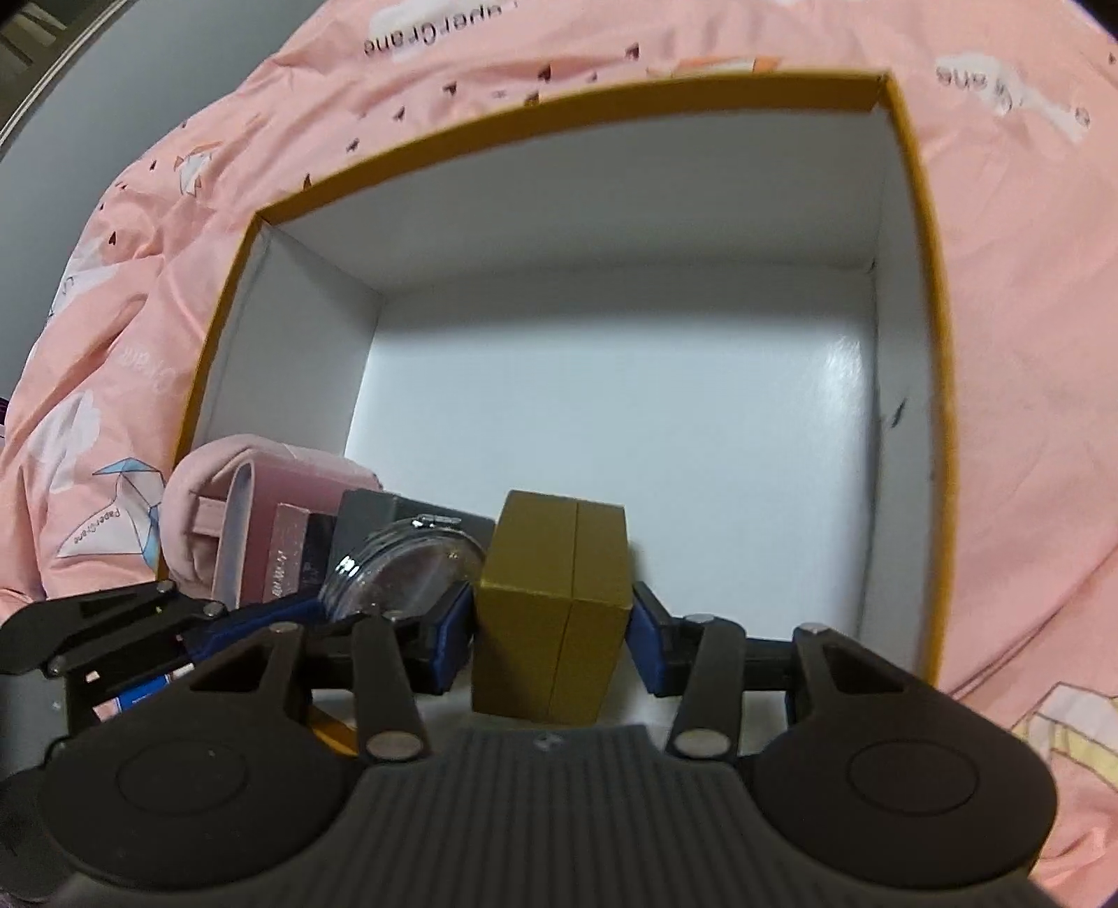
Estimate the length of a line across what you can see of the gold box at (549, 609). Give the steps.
Actual size ≈ 3.6 cm
Edges: (475, 597), (626, 623)
Size in pixels = sqrt((626 - 475)^2 + (623 - 597)^2) = 153 px
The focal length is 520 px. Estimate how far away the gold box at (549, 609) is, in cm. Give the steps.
Depth = focal length * actual size / size in pixels = 520 * 3.6 / 153 = 12.2 cm
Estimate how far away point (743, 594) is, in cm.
19.7
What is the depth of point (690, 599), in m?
0.206
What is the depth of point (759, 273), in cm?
20.6
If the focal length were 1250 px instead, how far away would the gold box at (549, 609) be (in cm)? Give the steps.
Depth = focal length * actual size / size in pixels = 1250 * 3.6 / 153 = 29.4 cm
